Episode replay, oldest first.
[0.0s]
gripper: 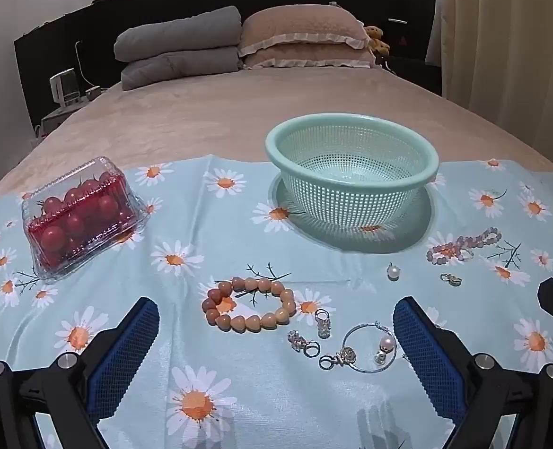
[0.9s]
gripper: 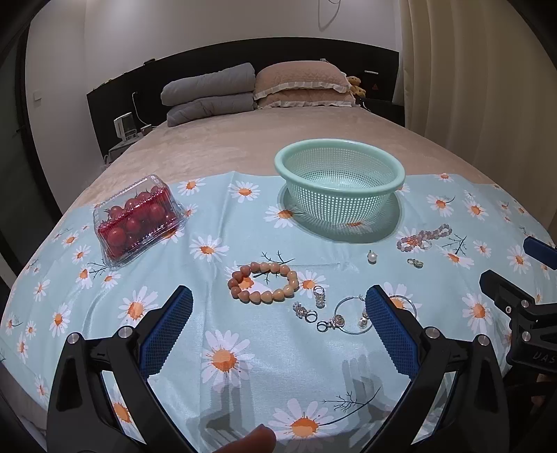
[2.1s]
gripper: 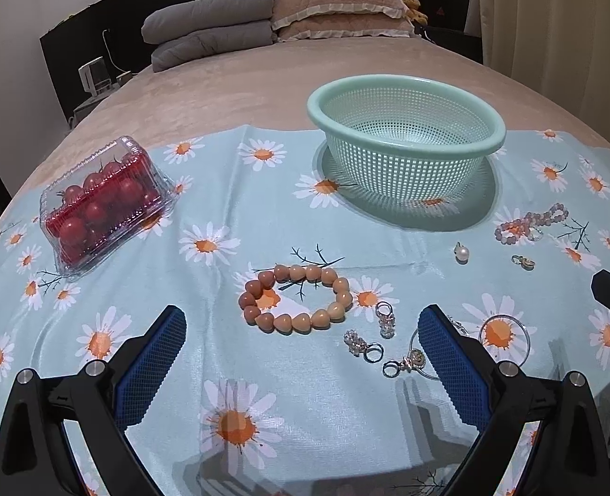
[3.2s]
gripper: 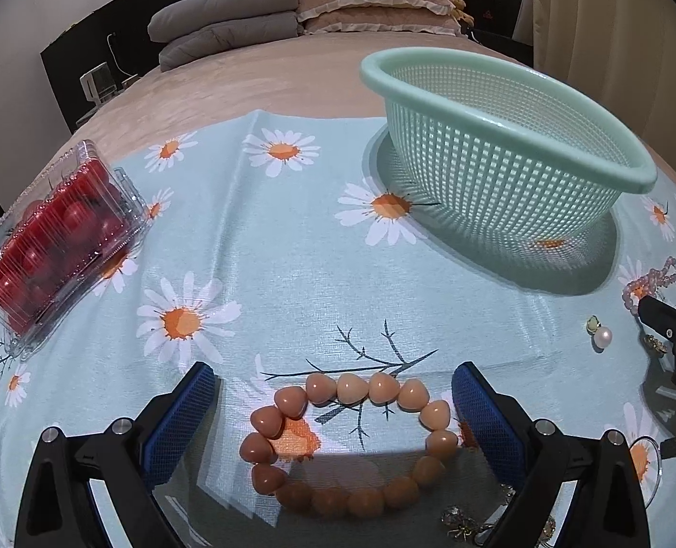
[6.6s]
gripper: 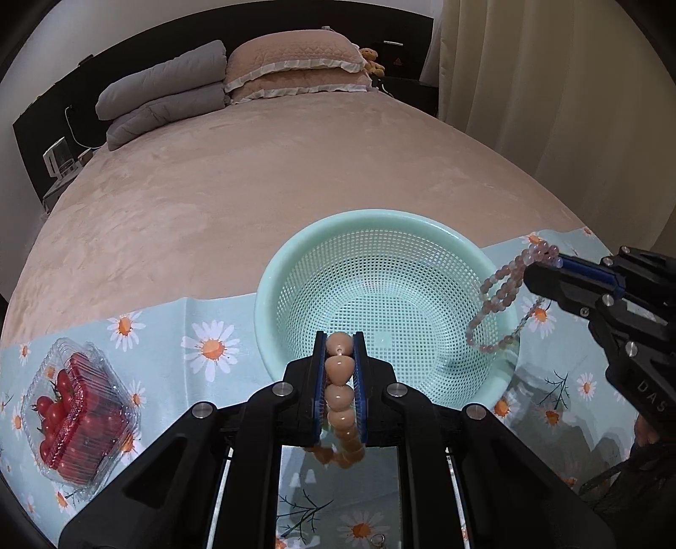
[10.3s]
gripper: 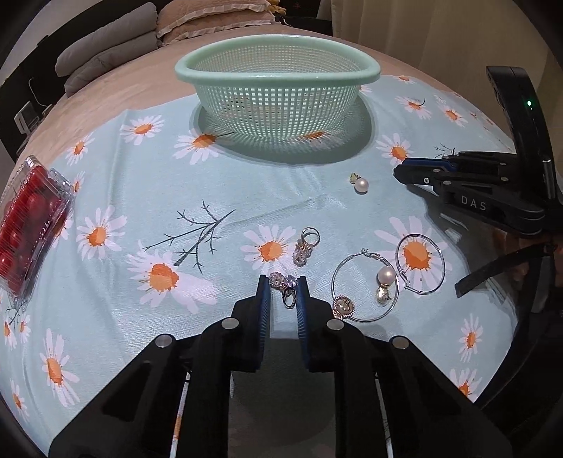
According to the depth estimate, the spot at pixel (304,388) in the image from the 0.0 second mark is 184 millimetres from the camera.
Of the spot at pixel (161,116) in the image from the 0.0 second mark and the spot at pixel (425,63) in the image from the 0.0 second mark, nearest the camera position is the spot at pixel (161,116) in the image from the 0.0 second mark.
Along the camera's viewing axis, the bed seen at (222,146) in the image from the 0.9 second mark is 620 millimetres out.
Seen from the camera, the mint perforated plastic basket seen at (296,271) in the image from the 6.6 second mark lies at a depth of 222 millimetres.
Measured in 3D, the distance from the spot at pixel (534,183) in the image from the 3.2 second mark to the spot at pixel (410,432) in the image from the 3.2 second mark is 113 millimetres.
